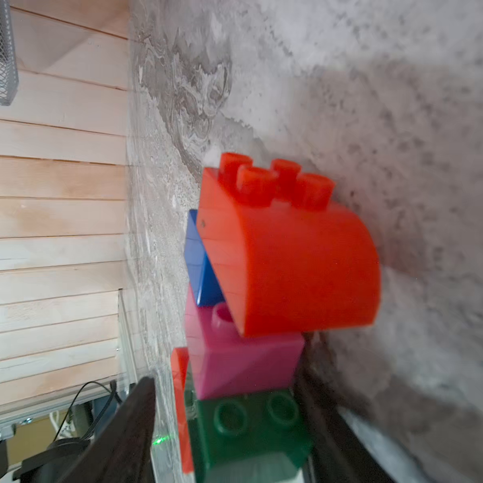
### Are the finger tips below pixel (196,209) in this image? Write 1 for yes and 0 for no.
1

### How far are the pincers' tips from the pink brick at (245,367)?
approximately 2.7 cm

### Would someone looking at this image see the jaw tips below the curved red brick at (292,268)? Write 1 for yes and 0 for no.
1

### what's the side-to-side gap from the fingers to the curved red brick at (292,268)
right by 1.4 cm

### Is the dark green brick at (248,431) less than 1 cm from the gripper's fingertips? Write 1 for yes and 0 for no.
0

